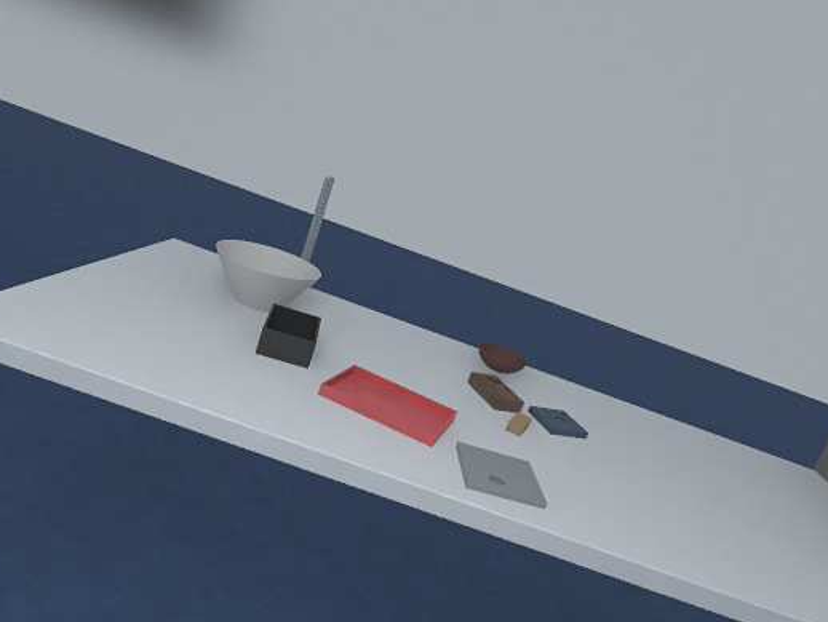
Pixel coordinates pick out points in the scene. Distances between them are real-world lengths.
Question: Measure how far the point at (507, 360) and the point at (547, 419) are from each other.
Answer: 9.8 inches

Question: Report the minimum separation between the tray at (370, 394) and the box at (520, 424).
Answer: 3.4 inches

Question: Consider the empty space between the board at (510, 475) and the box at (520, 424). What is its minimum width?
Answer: 3.6 inches

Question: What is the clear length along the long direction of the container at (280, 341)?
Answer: 4.5 inches

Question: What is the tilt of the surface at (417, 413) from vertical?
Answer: 89°

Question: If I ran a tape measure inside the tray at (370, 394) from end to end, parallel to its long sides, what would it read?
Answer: 6.4 inches

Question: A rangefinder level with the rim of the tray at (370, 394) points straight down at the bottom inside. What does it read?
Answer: 0.5 inches

